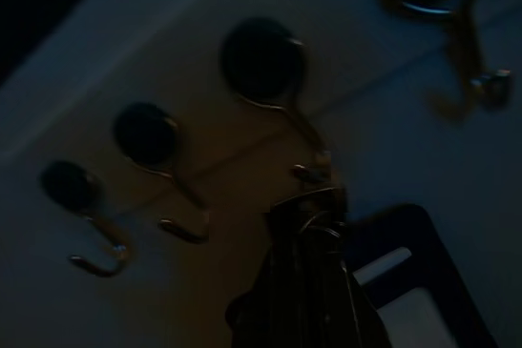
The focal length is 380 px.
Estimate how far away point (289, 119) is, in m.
0.101
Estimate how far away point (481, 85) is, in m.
0.088
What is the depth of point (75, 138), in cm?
12.1
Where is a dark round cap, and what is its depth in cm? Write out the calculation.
Pixel: (143, 134)
Edges: (131, 105), (159, 162)
Size in the image = √((159 − 131)² + (162 − 105)²) = 64 px
True size ≈ 1.8 cm
Depth = focal length × true size / size in the image = 380 × 1.8 / 64 = 10.7 cm
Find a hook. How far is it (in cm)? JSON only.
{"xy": [73, 188], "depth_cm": 13.1}
